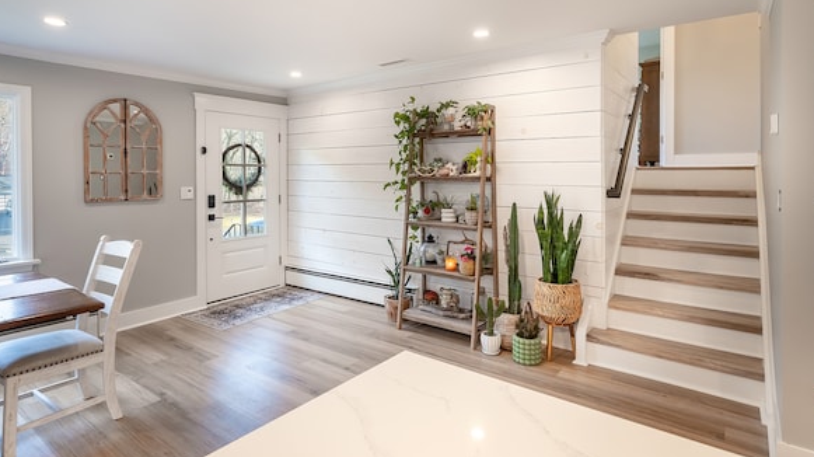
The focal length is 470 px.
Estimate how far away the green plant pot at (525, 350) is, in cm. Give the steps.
Opposite edges: (511, 350), (543, 350)
Actual span ≈ 21.9 cm
Apparent span = 543 - 511 = 32 px
Depth = focal length * actual span / apparent span = 470 * 21.9 / 32 = 321.7 cm
